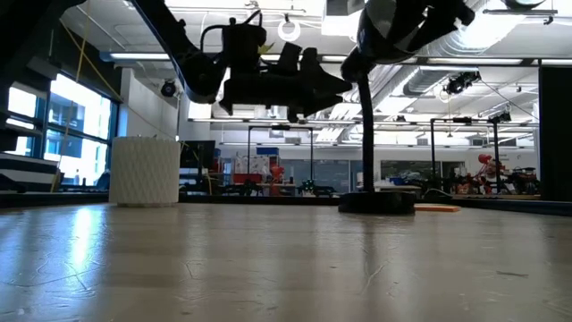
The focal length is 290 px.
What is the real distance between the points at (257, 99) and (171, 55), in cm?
15.1
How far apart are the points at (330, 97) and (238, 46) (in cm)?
18.8
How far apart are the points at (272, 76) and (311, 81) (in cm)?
9.1
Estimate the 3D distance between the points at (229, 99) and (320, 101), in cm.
17.1
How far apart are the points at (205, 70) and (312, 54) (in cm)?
16.5
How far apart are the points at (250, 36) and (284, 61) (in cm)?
6.9
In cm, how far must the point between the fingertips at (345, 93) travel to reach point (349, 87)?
2.7
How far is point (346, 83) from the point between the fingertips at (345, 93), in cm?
3.1
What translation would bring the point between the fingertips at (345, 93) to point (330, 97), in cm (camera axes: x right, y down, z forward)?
-2.4, 0.4, 2.1
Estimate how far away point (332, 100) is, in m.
0.546
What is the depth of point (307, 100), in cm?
54.7
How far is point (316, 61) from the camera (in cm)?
42.7
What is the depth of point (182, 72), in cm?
44.5
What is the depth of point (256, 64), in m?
0.519
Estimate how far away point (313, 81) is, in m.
0.423
